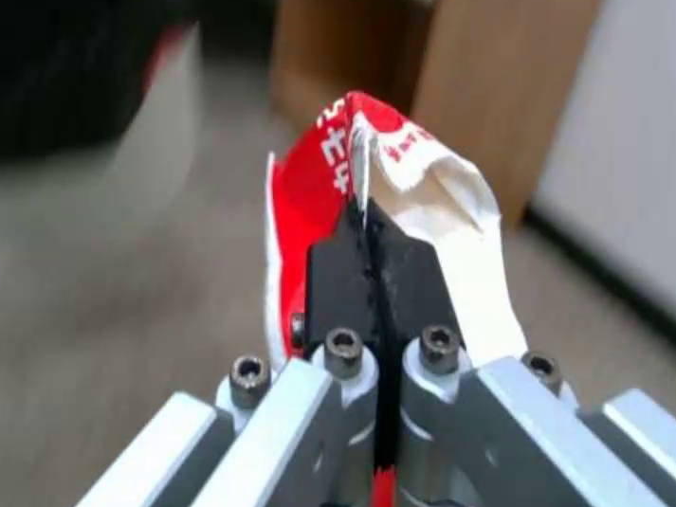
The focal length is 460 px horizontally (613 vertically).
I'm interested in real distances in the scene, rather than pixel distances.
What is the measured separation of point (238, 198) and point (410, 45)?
513mm

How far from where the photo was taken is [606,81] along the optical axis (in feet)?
2.35

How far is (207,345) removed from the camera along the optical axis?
0.47 meters

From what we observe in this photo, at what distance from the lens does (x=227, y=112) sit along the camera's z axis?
881 millimetres

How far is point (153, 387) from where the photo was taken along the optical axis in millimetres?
416

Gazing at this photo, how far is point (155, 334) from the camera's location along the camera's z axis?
0.46m

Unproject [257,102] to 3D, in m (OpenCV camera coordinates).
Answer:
(-0.171, -0.238, 0.959)

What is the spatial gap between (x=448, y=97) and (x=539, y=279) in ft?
0.91

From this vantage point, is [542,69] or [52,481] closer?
[52,481]

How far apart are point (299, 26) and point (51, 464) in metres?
0.69

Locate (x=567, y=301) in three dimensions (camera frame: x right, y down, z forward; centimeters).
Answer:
(33.8, 5.3, 69.9)

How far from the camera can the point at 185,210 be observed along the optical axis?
2.034 feet

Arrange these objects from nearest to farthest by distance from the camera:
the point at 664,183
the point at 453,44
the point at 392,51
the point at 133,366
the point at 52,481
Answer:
the point at 52,481 < the point at 133,366 < the point at 453,44 < the point at 664,183 < the point at 392,51

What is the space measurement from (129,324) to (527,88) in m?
0.59

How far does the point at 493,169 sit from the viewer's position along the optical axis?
72.3 cm

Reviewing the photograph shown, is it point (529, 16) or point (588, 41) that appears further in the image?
point (588, 41)

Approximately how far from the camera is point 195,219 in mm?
613

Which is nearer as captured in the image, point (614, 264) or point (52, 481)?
point (52, 481)

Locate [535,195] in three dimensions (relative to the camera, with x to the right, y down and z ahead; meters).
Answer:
(0.345, -0.077, 0.823)

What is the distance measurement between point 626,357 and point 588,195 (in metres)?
0.21

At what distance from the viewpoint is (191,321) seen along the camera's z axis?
484 mm

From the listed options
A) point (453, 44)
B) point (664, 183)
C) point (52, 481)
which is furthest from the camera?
point (664, 183)

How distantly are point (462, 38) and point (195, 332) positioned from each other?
41.3cm
